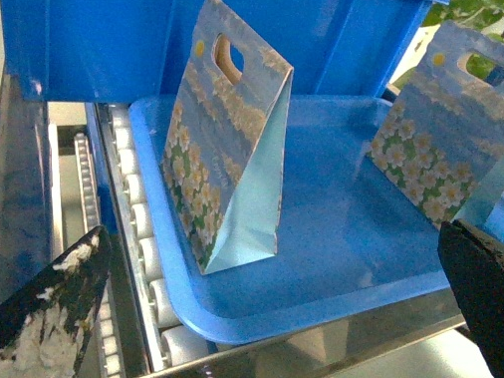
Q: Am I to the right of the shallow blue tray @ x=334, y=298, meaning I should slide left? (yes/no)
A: No.
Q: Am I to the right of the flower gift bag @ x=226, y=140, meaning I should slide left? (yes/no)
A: Yes.
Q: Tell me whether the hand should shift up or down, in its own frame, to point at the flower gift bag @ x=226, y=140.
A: Down.
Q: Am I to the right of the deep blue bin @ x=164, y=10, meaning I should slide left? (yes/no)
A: Yes.
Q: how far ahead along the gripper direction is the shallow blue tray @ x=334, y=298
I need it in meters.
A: 0.087 m.
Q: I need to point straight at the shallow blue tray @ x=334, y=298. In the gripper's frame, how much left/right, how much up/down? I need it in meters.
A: Right 0.046 m / down 0.131 m.
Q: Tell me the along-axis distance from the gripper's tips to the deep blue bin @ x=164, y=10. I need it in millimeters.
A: 296 mm.
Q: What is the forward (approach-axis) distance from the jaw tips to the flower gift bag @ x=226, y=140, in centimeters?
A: 14.0 cm.
